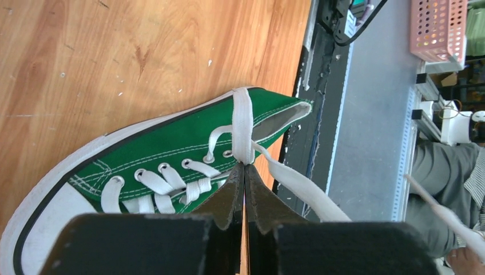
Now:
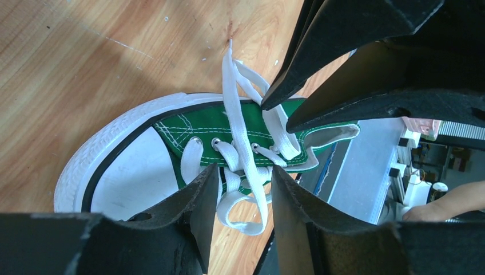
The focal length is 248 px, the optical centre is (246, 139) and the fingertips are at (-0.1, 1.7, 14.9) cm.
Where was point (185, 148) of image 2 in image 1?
[102, 191]
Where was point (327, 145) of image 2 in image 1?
[278, 131]
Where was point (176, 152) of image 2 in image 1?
[94, 197]
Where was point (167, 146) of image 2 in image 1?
[84, 196]
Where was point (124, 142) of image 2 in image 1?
[41, 205]
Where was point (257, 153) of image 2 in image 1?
[188, 169]
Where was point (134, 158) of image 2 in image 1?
[52, 217]
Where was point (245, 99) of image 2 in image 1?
[172, 117]
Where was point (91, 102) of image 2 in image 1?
[16, 174]
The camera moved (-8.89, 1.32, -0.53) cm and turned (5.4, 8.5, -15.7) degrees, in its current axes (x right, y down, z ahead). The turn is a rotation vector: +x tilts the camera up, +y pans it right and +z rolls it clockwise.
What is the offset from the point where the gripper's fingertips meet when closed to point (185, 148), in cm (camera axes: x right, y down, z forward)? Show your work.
Same point in image 1: (102, 191)
Lens distortion: small
With the camera's turn undone = (102, 191) rotated by (-5.4, -8.5, 15.7) degrees = (31, 171)
Shift in x = 31 - 185 = -154 px
Pixels from centre = 31 - 246 = -215 px
Depth = (focal length * move right - pixels from centre * move ahead) / shift = (248 * (-8.89) - (-215) * (-0.53)) / (-154) = (-2204.72 - 113.95) / (-154) = -2318.67 / (-154) = 15.1 cm
Right of the camera = (x - centre x) * depth / focal length = (185 - 246) * 15.1 / 248 = -3.7 cm
Down from the camera = (y - centre y) * depth / focal length = (148 - 139) * 15.1 / 248 = 0.5 cm
From the fingertips = (right, down, depth) - fingertips = (-3.7, 0.5, 15.1) - (-0.1, 1.7, 14.9) = (-3.6, -1.2, 0.2) cm
Between the fingers? maybe
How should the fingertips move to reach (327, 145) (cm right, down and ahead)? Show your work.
Same point in image 1: (278, 131)
Lens distortion: small
With the camera's turn undone = (278, 131) rotated by (-5.4, -8.5, 15.7) degrees = (239, 158)
Shift in x = 239 - 327 = -88 px
Pixels from centre = 239 - 246 = -7 px
Depth = (focal length * move right - pixels from centre * move ahead) / shift = (248 * (-8.89) - (-7) * (-0.53)) / (-88) = (-2204.72 - 3.71) / (-88) = -2208.43 / (-88) = 25.1 cm
Right of the camera = (x - centre x) * depth / focal length = (327 - 246) * 25.1 / 248 = 8.2 cm
Down from the camera = (y - centre y) * depth / focal length = (145 - 139) * 25.1 / 248 = 0.6 cm
From the fingertips = (right, down, depth) - fingertips = (8.2, 0.6, 25.1) - (-0.1, 1.7, 14.9) = (8.3, -1.1, 10.2) cm
Between the fingers? no
